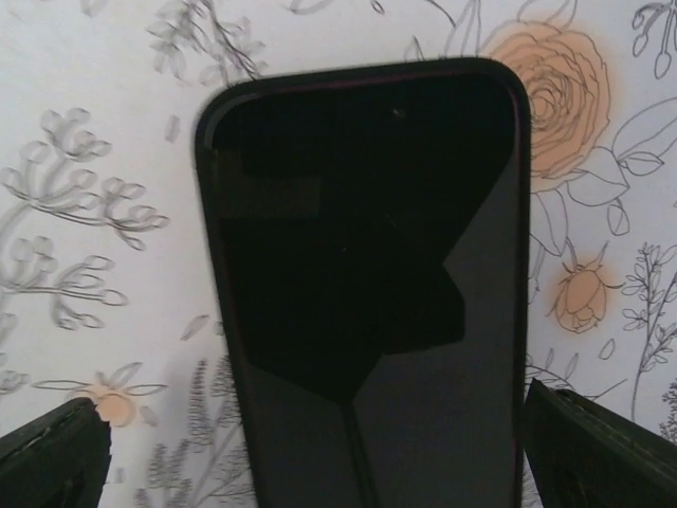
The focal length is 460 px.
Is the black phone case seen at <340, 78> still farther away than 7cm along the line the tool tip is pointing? no
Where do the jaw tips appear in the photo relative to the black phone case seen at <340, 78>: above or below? below
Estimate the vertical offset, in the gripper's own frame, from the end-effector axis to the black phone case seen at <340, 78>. 6.4cm up
